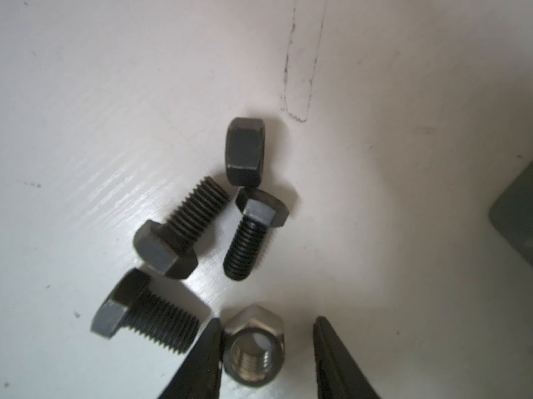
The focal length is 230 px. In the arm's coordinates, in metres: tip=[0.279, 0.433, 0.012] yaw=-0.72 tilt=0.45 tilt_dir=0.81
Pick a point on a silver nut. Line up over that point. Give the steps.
Silver nut: pixel (254, 349)
Spot straight below the gripper: (265, 334)
Gap right in the picture ≈ -0.005 m
Gap up in the picture ≈ -0.006 m
Picture right, in the arm's axes = (cos(yaw), sin(yaw)) = (cos(-0.72), sin(-0.72)) = (0.752, -0.659)
Picture up, in the arm's axes = (-sin(yaw), cos(yaw)) = (0.659, 0.752)
Move = gap right × picture right + gap up × picture up = -0.005 × (0.752, -0.659) + (-0.006) × (0.659, 0.752) = (-0.008, -0.001) m
New position = tip + move = (0.279, 0.433) + (-0.008, -0.001) = (0.271, 0.432) m
Length of the move = √((-0.008)² + (-0.001)²) = 0.008 m
Lined up to begin with (within 0.02 m)? 0.008 < 0.02, so yes
